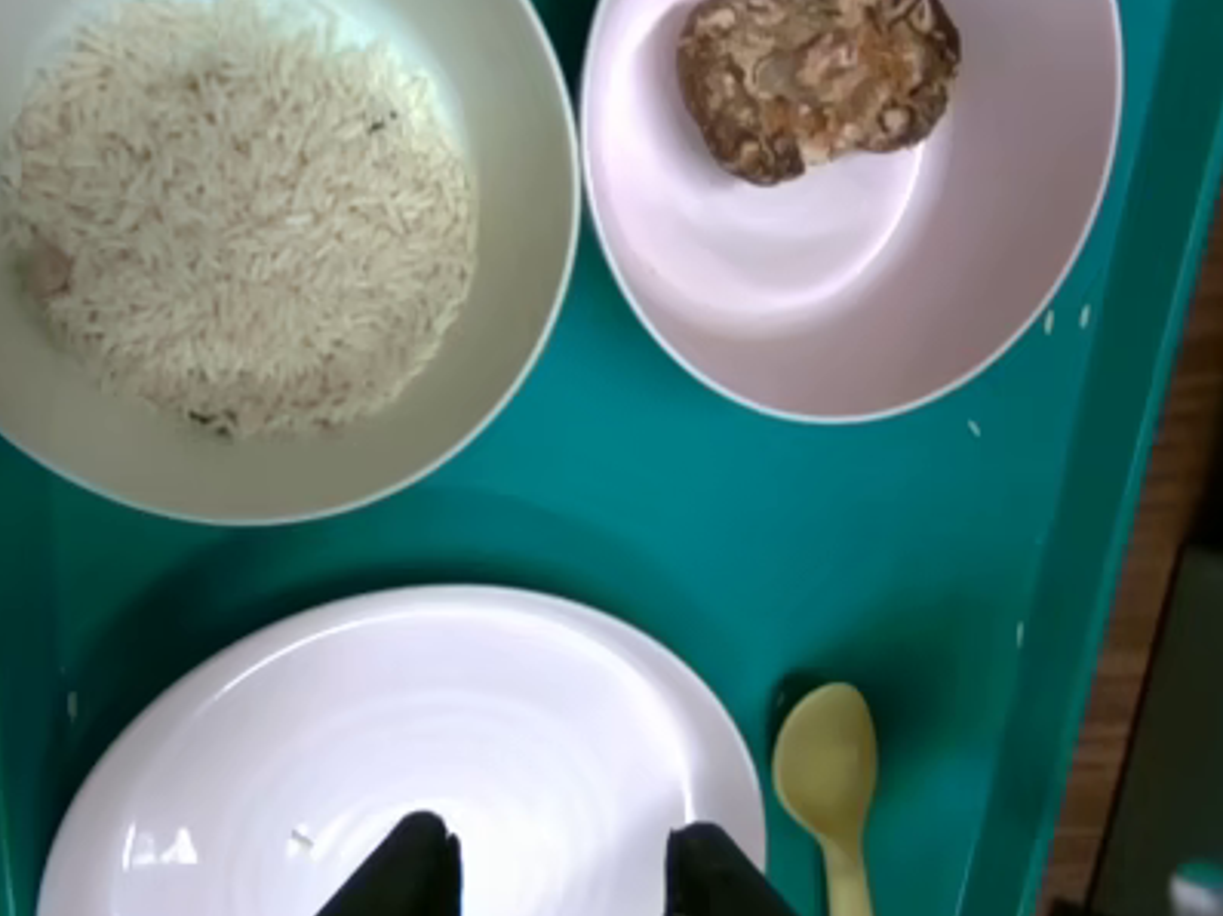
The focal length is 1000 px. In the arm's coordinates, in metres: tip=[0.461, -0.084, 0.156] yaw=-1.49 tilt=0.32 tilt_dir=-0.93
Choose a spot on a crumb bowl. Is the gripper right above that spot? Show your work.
Crumb bowl: pixel (855, 167)
Where the gripper would land: (385, 474)
Offset right in the image: about 0.115 m
Offset up in the image: about 0.071 m
Image right, in the arm's axes = (cos(yaw), sin(yaw)) = (cos(-1.49), sin(-1.49)) = (0.081, -0.997)
Image up, in the arm's axes = (-sin(yaw), cos(yaw)) = (0.997, 0.081)
Move = offset right * image right + offset up * image up = 0.115 * (0.081, -0.997) + 0.071 * (0.997, 0.081) = (0.080, -0.109) m
Target = tip + move = (0.461, -0.084) + (0.080, -0.109) = (0.541, -0.193) m
Distance to move = sqrt(0.080^2 + (-0.109)^2) = 0.135 m
Lined up (within 0.02 m)? 0.135 >= 0.02, so no
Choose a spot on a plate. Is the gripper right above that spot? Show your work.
Plate: pixel (397, 760)
Where the gripper would land: (385, 474)
Offset right in the image: about 0.000 m
Offset up in the image: about -0.077 m
Image right, in the arm's axes = (cos(yaw), sin(yaw)) = (cos(-1.49), sin(-1.49)) = (0.081, -0.997)
Image up, in the arm's axes = (-sin(yaw), cos(yaw)) = (0.997, 0.081)
Move = offset right * image right + offset up * image up = 0.000 * (0.081, -0.997) + (-0.077) * (0.997, 0.081) = (-0.077, -0.006) m
Target = tip + move = (0.461, -0.084) + (-0.077, -0.006) = (0.384, -0.090) m
Distance to move = sqrt((-0.077)^2 + (-0.006)^2) = 0.077 m
Lined up (within 0.02 m)? 0.077 >= 0.02, so no
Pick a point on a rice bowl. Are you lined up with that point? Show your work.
Rice bowl: pixel (210, 216)
Where the gripper would land: (385, 474)
Offset right in the image: about -0.033 m
Offset up in the image: about 0.059 m
Image right, in the arm's axes = (cos(yaw), sin(yaw)) = (cos(-1.49), sin(-1.49)) = (0.081, -0.997)
Image up, in the arm's axes = (-sin(yaw), cos(yaw)) = (0.997, 0.081)
Move = offset right * image right + offset up * image up = -0.033 * (0.081, -0.997) + 0.059 * (0.997, 0.081) = (0.056, 0.038) m
Target = tip + move = (0.461, -0.084) + (0.056, 0.038) = (0.517, -0.046) m
Distance to move = sqrt(0.056^2 + 0.038^2) = 0.068 m
Lined up (within 0.02 m)? 0.068 >= 0.02, so no
